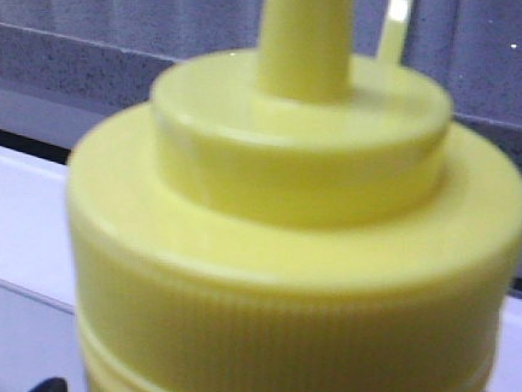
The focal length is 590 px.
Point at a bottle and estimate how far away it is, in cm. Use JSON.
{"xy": [291, 296], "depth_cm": 5.8}
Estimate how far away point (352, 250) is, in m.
0.06
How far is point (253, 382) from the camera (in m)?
0.06
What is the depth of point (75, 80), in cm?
39.0
